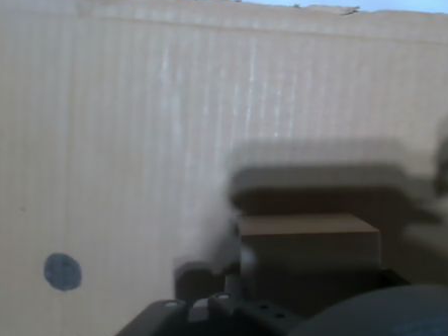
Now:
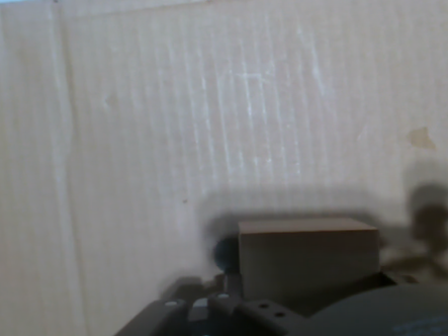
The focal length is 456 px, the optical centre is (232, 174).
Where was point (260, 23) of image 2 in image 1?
[129, 46]
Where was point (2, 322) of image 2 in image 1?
out of view
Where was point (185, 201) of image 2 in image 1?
[25, 206]
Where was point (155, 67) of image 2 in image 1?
[16, 69]
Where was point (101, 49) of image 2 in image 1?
out of view
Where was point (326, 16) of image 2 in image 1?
[196, 53]
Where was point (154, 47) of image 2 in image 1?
[19, 48]
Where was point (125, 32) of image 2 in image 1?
out of view
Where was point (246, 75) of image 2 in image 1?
[106, 95]
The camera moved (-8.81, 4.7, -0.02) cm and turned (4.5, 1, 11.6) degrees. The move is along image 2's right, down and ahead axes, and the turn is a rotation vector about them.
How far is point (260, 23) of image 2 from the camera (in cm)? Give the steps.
In image 1: (129, 46)
Lens distortion: small
Without the rotation = (129, 46) rotated by (-4.5, -1, -11.6) degrees = (103, 107)
Disparity in x = 103 - 260 = -157 px
Pixels from centre = 103 - 232 = -129 px
Depth = (focal length · move right - pixels from centre · move ahead) / disparity = (456 · (-8.81) - (-129) · (-0.02)) / (-157) = (-4017.36 - 2.58) / (-157) = -4019.94 / (-157) = 25.6 cm
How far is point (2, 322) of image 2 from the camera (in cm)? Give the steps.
In image 1: out of view, so can't triangulate
Estimated depth ≈ 25.5 cm
